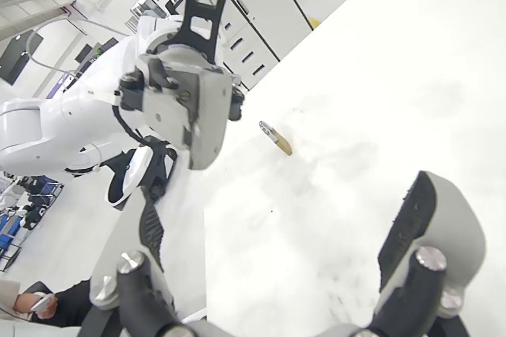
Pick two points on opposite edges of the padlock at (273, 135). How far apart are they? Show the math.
Real size ≈ 7.2 cm
Edges: (259, 121), (292, 153)
Size in pixels = √((292 - 259)² + (153 - 121)²) = 46 px
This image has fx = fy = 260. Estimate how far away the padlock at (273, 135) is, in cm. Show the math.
Distance = focal length × real size / size in pixels = 260 × 7.2 / 46 = 40.7 cm
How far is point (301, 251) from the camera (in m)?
0.296
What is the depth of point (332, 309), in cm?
23.7
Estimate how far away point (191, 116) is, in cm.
15.3
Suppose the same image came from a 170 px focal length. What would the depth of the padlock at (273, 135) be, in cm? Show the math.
Distance = focal length × real size / size in pixels = 170 × 7.2 / 46 = 26.6 cm
